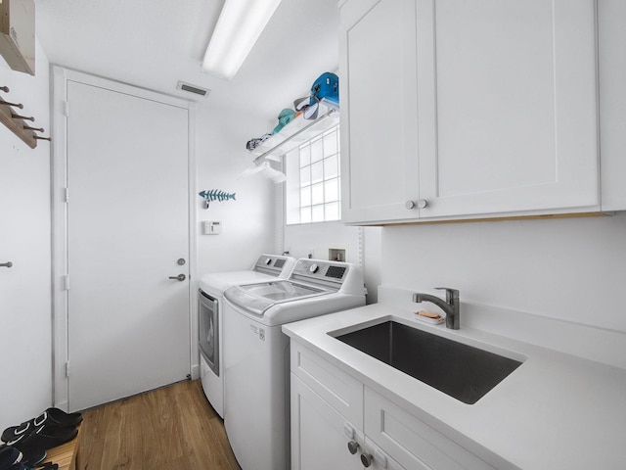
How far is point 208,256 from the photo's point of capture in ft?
8.14

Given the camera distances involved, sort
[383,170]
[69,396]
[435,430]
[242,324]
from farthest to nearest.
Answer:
[69,396]
[242,324]
[383,170]
[435,430]

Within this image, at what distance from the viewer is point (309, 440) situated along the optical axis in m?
1.06

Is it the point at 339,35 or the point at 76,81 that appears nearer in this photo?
the point at 339,35

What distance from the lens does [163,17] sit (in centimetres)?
148

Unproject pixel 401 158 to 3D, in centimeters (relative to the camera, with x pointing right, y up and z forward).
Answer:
(36, 31, 106)

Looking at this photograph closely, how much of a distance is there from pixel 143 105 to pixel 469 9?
2.38 meters

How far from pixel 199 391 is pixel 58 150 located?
2.13 meters

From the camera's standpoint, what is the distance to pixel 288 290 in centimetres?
174

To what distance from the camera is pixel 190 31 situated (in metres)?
1.58

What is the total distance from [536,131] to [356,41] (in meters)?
0.91

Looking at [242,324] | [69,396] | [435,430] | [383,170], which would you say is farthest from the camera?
[69,396]

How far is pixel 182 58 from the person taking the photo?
1.83 meters

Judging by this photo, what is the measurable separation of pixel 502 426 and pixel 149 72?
9.01 ft

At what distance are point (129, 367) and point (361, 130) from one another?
8.14 ft

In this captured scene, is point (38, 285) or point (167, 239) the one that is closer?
point (38, 285)

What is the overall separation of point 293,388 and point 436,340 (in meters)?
0.67

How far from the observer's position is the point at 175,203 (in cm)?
232

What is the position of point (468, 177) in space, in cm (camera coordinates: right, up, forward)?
(51, 19, 87)

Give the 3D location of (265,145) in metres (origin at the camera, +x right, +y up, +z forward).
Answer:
(-0.40, 0.76, 2.23)

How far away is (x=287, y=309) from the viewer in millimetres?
1276

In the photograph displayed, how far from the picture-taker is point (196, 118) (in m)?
2.41

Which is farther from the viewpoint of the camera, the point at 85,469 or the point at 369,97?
the point at 85,469
